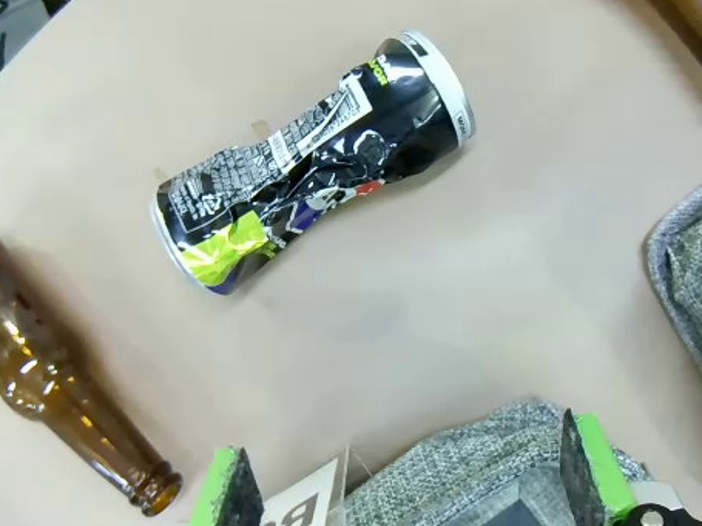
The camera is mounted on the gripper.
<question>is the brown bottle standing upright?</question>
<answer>no, it's lying on its side.</answer>
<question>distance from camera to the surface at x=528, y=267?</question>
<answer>23.6 centimeters.</answer>
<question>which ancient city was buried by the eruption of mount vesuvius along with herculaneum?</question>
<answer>pompeii</answer>
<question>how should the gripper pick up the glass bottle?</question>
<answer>close gently around the neck or body and lift it slowly, since glass is slippery and can break.</answer>
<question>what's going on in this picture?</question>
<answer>a gripper with green-tipped fingers is over a pale surface with a dented black can, a brown glass bottle and some grey fabric items around the edges.</answer>
